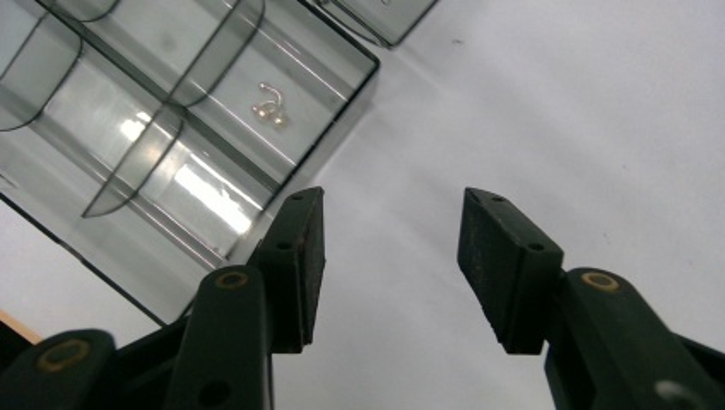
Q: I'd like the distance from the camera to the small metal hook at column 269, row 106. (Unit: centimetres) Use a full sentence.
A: Relative to the camera, the small metal hook at column 269, row 106 sits at a depth of 16.8 centimetres.
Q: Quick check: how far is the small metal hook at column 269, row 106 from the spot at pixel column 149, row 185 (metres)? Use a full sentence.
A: The distance separating the small metal hook at column 269, row 106 and the spot at pixel column 149, row 185 is roughly 0.068 metres.
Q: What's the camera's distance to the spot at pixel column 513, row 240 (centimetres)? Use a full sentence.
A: The spot at pixel column 513, row 240 has a depth from the camera of 7.3 centimetres.
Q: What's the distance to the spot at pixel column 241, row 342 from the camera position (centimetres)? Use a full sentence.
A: The range from the camera to the spot at pixel column 241, row 342 is 5.3 centimetres.
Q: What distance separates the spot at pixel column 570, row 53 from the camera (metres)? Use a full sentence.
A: The spot at pixel column 570, row 53 appears at a camera distance of 0.162 metres.
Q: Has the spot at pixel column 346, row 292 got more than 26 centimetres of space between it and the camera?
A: no
